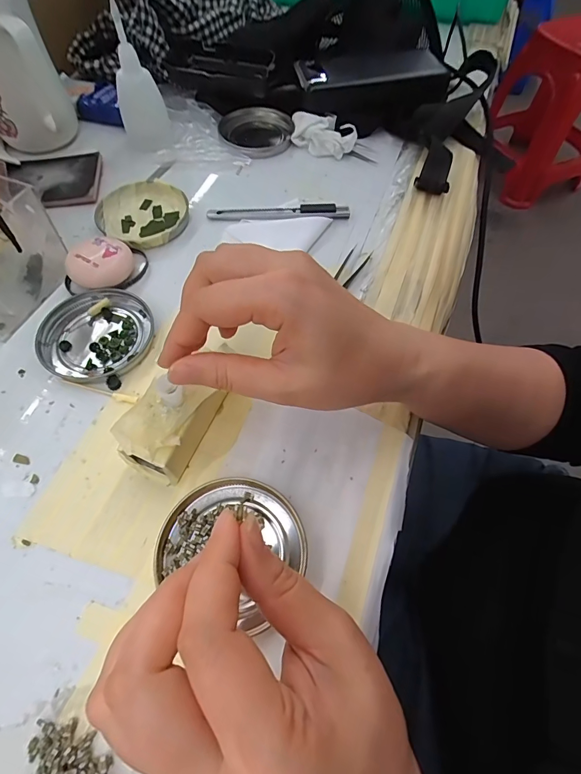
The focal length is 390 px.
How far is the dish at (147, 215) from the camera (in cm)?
34.8
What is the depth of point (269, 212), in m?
0.345
